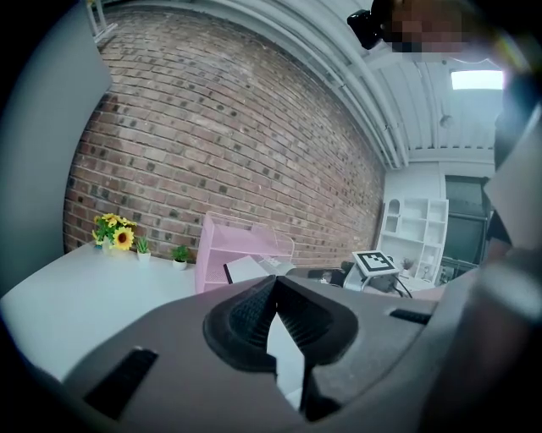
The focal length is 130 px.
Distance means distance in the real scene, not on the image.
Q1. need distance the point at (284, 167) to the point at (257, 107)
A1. 39.7 cm

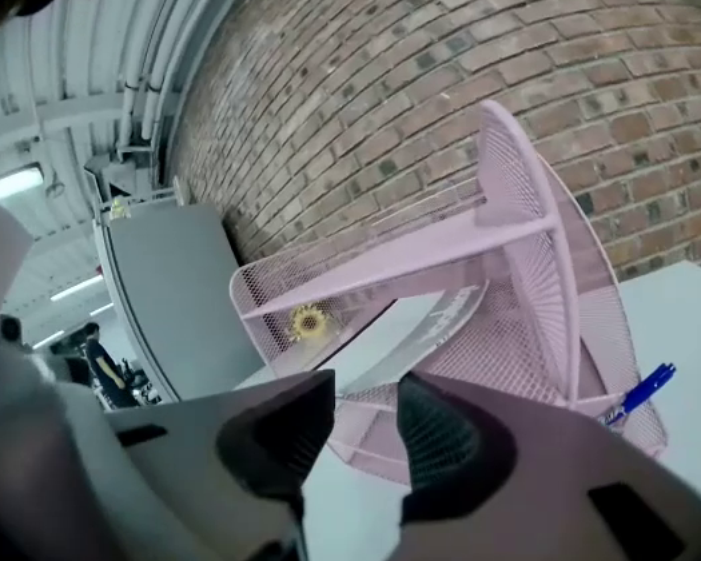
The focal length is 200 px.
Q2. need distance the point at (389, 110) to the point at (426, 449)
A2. 54.6 cm

